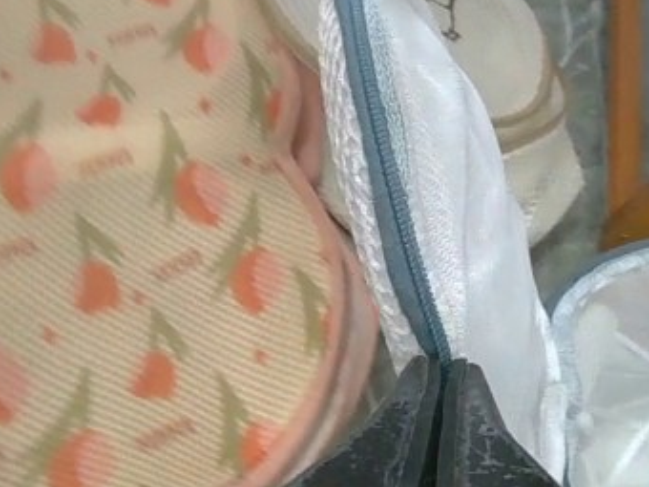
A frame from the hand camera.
Looking from the camera, how much further away is point (241,323) than point (487,409) (cm)? Digits only. 24.6
Where along the depth axis is the lid at (451,180), counting from the camera (cm)? Digits only. 16.2
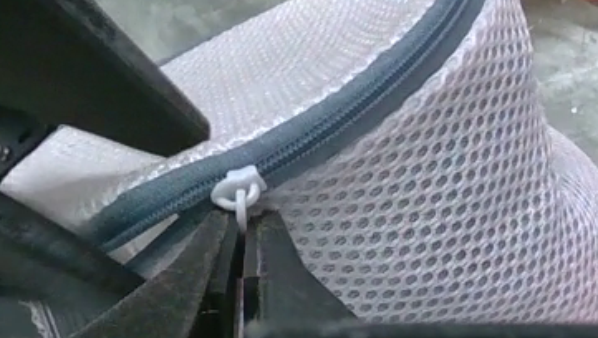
Where along the depth axis is the grey-blue zipper at (360,91), counting from the camera (cm)? Digits only. 14.3
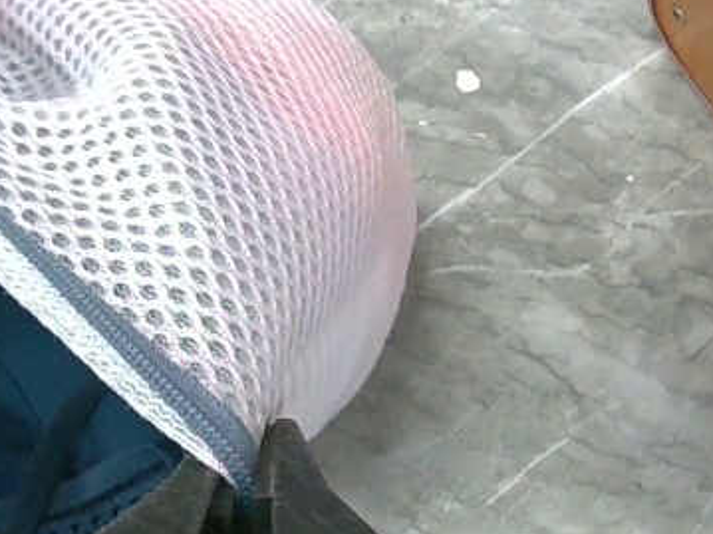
Where along the depth axis is the unzipped laundry bag at (169,116), counting from the camera (cm)? Digits only. 14.1
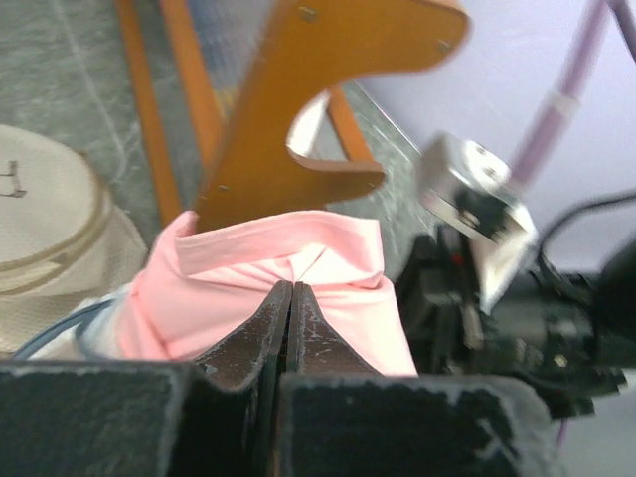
Where along the depth axis is the pink fabric at (260,263), counting from the camera (cm)? Digits only. 15.8
